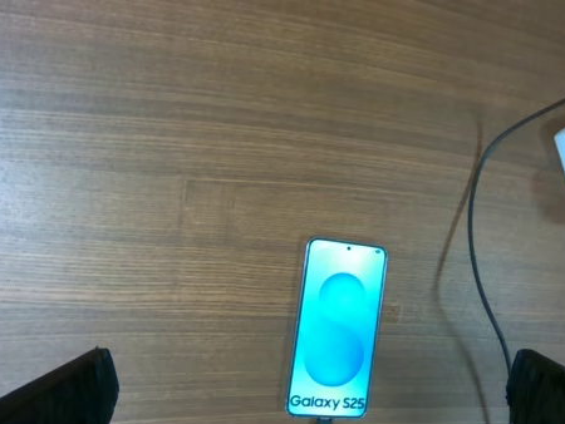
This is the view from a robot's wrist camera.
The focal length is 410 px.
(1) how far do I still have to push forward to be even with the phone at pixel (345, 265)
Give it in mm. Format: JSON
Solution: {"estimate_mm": 223}
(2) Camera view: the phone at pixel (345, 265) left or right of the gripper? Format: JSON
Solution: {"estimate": "right"}
